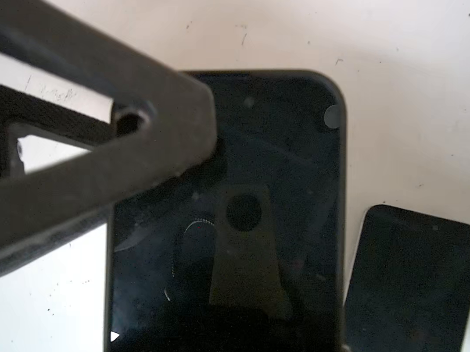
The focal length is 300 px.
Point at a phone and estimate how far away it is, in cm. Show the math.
Position in the image: (225, 280)
Edges: (108, 271), (342, 277)
Span in the image = sqrt((342 - 108)**2 + (277 - 271)**2) = 234 px
True span ~ 7.4 cm
Depth = focal length * true span / span in the image = 300 * 7.4 / 234 = 9.5 cm
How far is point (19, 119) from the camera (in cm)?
10.7
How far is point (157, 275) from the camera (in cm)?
9.6
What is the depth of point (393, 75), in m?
0.22
